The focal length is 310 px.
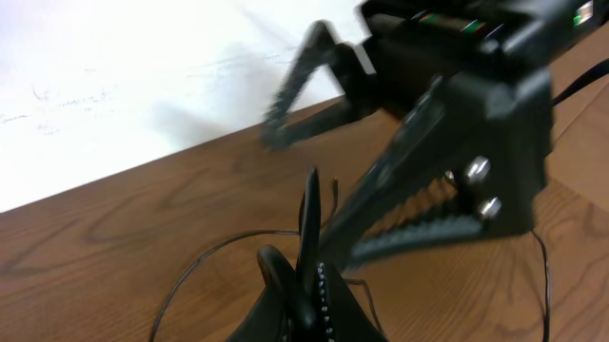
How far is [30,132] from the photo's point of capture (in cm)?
40.2

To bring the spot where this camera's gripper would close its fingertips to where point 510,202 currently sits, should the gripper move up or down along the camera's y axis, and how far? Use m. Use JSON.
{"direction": "up", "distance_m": 0.023}

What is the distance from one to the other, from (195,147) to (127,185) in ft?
0.441

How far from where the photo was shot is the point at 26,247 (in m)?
0.411

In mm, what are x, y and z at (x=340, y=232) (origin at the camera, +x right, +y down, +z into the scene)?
(12, 21, 107)

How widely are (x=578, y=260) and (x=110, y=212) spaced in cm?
76.1

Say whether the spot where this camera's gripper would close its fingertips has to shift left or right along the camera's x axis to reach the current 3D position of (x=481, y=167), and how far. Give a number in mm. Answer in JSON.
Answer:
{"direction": "right", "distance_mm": 56}

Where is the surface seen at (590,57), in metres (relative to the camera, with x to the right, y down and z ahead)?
(0.492, -0.198, 0.531)

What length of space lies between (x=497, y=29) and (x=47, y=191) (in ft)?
1.936

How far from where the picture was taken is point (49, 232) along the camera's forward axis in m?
0.430

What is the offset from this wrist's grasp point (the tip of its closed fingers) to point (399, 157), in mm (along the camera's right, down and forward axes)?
(30, -38, 1)

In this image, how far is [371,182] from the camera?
0.101 metres

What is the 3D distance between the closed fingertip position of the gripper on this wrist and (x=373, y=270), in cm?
39.0

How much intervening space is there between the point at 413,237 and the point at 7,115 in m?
0.493

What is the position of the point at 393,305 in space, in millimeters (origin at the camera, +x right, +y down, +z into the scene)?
(118, 184, 421)

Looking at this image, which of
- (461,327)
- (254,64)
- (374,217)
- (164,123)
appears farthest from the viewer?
(254,64)

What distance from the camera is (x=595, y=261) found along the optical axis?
1.699 feet

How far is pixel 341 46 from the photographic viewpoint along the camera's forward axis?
0.181 m

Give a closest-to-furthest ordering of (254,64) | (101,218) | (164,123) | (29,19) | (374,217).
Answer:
(374,217) < (29,19) < (101,218) < (164,123) < (254,64)

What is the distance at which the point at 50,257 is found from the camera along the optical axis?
406 mm

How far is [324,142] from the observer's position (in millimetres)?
643

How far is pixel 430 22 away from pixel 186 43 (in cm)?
42.7

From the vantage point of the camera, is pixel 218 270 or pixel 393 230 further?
pixel 218 270

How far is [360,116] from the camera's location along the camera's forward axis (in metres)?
0.206

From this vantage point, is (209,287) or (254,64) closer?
(209,287)

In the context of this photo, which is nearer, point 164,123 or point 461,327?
point 461,327

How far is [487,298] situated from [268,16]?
55.6cm
